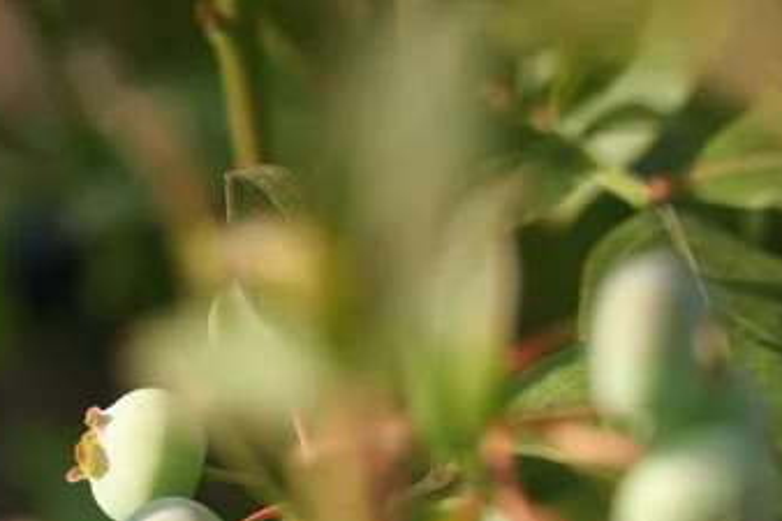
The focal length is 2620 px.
how wide would u say the green blueberry near (651, 343) is
(Unit: inches) Format: JSON -> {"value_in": 0.3}
Quick one: depth of the green blueberry near (651, 343) (inches)? Format: JSON -> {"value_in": 6.7}
